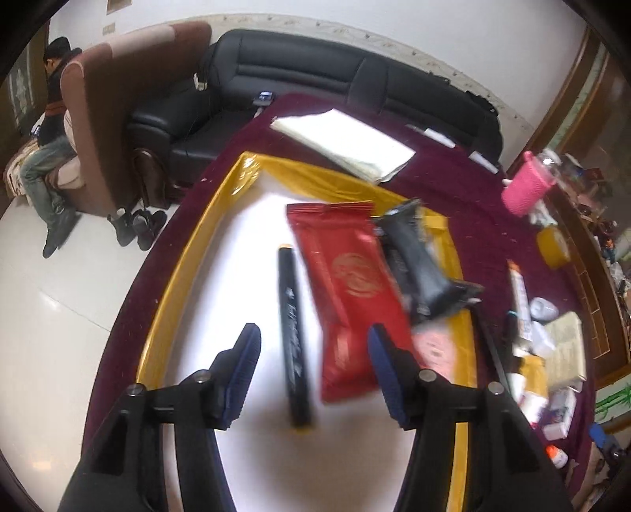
Of the spot at (x=354, y=156) and the spot at (x=492, y=128), the one with the larger depth is the spot at (x=492, y=128).
Looking through the camera, the spot at (x=519, y=233) is about 37.6 centimetres away.
The spot at (x=315, y=357) appears at a camera distance of 16.5 centimetres.
Between the spot at (x=332, y=205) and the spot at (x=159, y=182), the one that lies farther from the camera is the spot at (x=159, y=182).
The distance separating the spot at (x=332, y=205) and the spot at (x=159, y=182) is roughly 113.5 centimetres.
The z-distance from the camera to the spot at (x=295, y=173) is 22.0 centimetres.
